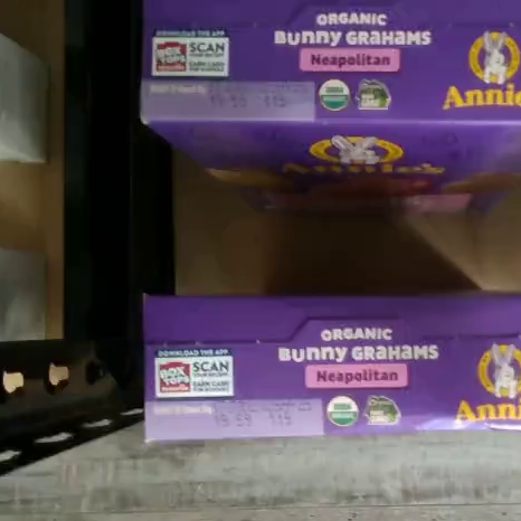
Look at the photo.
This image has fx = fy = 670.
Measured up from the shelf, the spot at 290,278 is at 0.0 centimetres.
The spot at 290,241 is 0.0 centimetres above the shelf.
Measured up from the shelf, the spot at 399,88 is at 20.1 centimetres.
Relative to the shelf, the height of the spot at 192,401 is 20.4 centimetres.
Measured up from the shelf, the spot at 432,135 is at 18.9 centimetres.
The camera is 41.3 centimetres above the shelf.
